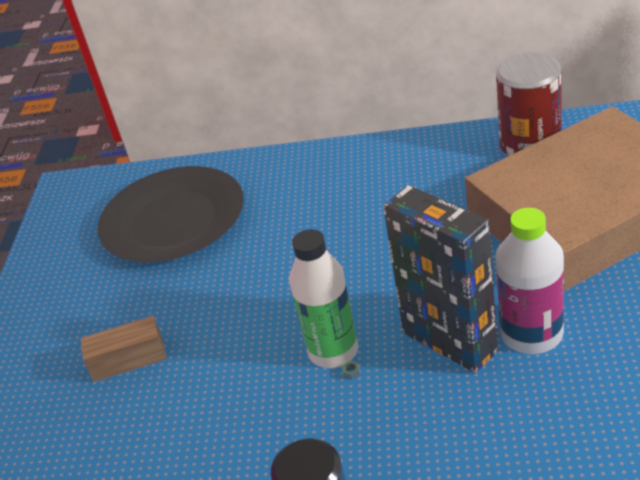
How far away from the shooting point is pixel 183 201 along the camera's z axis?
3.914 ft

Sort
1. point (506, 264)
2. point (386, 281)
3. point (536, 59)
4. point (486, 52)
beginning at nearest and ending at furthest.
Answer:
point (506, 264) < point (386, 281) < point (536, 59) < point (486, 52)

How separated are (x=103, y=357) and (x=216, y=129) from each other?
77.2cm

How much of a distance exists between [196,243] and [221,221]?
0.147ft

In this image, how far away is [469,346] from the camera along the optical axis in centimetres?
89.1

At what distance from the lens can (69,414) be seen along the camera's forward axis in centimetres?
95.9

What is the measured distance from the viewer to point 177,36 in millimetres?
1557

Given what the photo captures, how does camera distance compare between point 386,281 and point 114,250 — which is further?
point 114,250

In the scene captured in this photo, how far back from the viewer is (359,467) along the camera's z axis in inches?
33.59

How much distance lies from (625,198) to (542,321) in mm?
187

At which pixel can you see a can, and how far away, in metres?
(528,100), 1.085 metres

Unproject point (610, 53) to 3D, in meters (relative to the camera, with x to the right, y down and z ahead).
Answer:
(0.474, -0.305, 1.557)

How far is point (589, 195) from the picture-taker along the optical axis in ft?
3.276

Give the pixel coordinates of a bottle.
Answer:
[530,285]

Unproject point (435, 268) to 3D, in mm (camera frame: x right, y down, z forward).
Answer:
(104, 26, 857)

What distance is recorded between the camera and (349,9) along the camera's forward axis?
1518 millimetres

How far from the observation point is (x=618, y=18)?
59.68 inches

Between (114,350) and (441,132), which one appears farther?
(441,132)

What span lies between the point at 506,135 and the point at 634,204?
0.680ft
